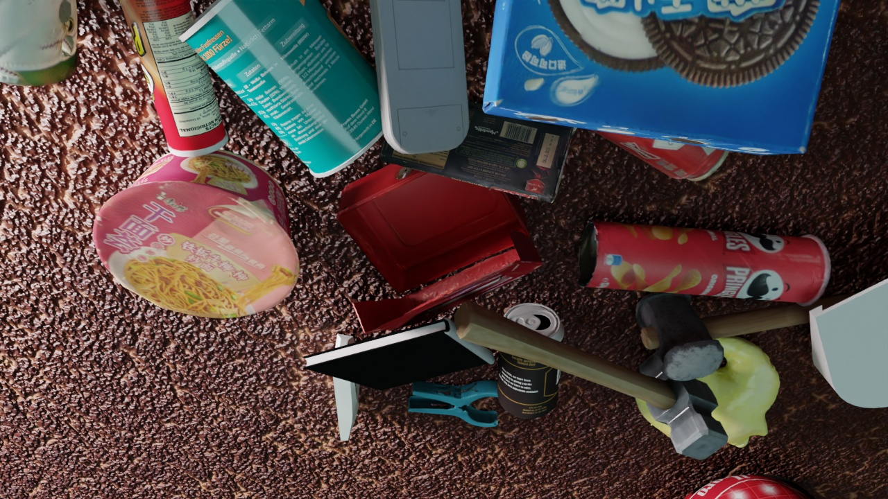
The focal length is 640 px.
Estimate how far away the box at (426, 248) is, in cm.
60.5
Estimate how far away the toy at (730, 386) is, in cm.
77.2
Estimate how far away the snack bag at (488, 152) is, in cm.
53.7
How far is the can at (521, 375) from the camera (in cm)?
72.7
